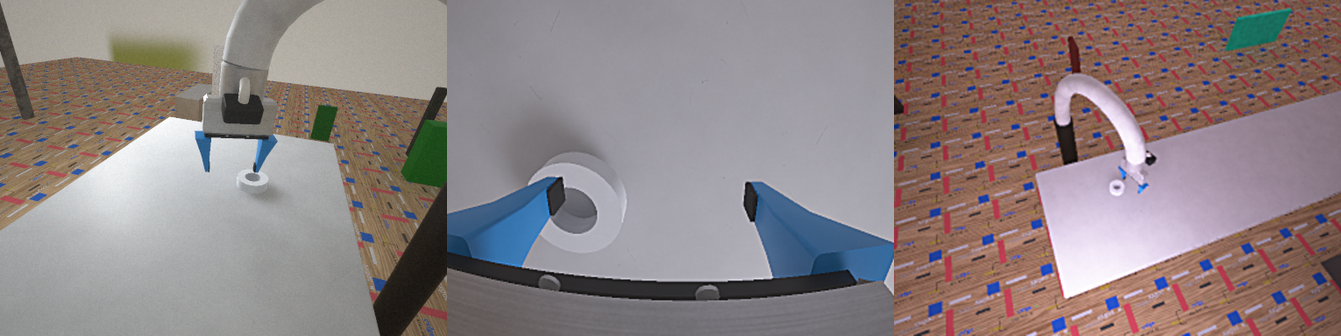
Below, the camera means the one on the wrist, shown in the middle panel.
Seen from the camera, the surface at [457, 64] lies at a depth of 16.0cm.
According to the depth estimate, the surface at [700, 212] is 19.7cm from the camera.
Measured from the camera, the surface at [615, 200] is 17.3cm away.
